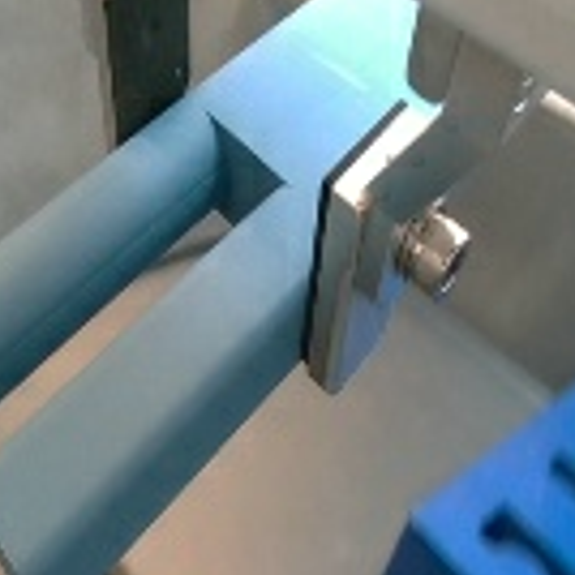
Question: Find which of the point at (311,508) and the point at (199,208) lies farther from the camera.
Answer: point at (311,508)

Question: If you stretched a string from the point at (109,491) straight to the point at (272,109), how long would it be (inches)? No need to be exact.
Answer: 3

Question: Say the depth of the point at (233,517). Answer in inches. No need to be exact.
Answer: 14

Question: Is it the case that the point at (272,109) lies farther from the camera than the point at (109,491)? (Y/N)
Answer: Y

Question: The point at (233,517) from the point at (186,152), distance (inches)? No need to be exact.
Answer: 9

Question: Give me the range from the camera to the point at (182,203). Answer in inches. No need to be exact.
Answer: 6

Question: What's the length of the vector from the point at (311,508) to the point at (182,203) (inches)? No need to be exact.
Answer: 10

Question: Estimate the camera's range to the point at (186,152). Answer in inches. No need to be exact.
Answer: 6

